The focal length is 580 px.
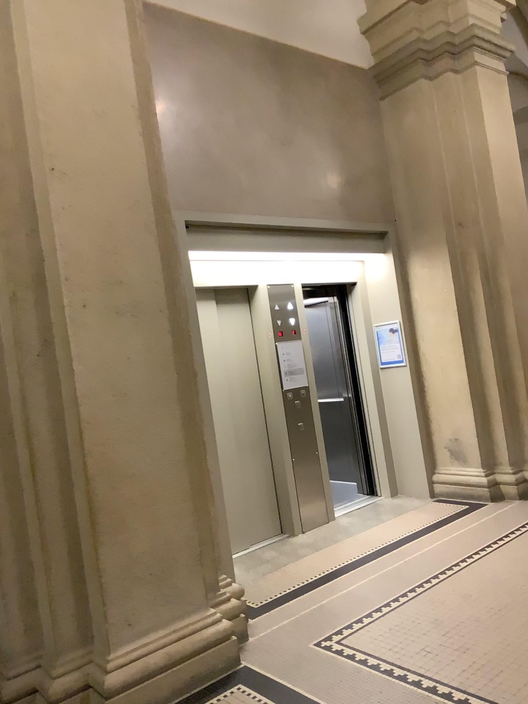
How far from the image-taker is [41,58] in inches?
110

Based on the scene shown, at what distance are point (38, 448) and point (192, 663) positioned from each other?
1.28 m

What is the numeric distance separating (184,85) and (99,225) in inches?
79.3

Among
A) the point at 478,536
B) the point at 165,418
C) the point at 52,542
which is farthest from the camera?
the point at 478,536

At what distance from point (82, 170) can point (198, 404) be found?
4.68 feet

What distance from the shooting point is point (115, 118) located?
3031 mm

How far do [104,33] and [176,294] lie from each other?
1418mm

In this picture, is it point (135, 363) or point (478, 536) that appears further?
point (478, 536)

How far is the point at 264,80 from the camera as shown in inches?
194

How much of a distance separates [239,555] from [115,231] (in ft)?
9.24

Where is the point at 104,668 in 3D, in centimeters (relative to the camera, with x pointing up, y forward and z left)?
(-147, 266, 72)

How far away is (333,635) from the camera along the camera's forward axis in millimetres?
3119

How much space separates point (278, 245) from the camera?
4898 mm

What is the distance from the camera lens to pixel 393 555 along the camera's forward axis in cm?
418

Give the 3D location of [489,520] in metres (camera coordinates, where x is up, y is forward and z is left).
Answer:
(-1.40, 4.66, -1.81)

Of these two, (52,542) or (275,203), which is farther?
(275,203)

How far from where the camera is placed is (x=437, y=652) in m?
2.82

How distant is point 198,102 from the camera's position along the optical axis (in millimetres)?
4445

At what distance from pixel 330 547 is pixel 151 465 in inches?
86.4

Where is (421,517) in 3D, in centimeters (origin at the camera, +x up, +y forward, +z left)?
(-148, 499, -135)

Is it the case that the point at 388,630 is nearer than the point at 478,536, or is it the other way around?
the point at 388,630

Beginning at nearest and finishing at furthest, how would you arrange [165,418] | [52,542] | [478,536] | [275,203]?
[52,542] → [165,418] → [478,536] → [275,203]

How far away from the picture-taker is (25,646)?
2.83 meters
